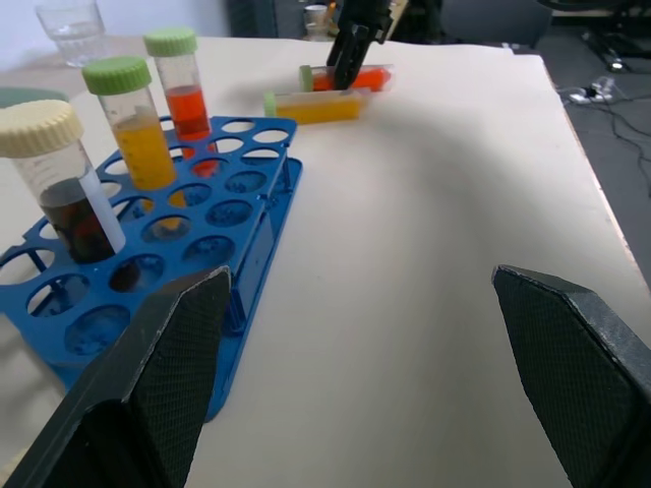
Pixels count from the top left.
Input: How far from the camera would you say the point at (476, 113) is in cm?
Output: 43.4
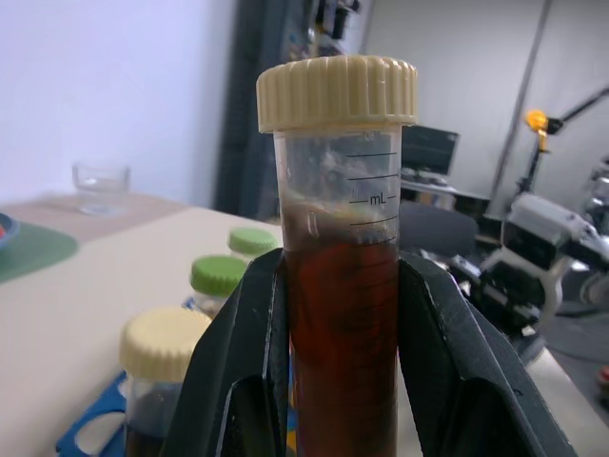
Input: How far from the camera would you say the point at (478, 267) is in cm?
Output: 32.7
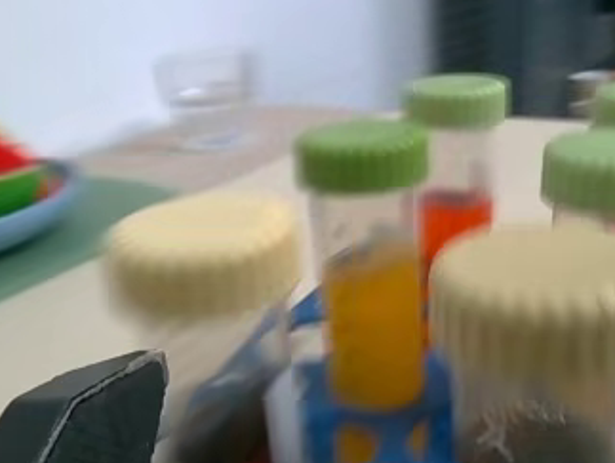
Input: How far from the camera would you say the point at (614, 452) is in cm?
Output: 11.2
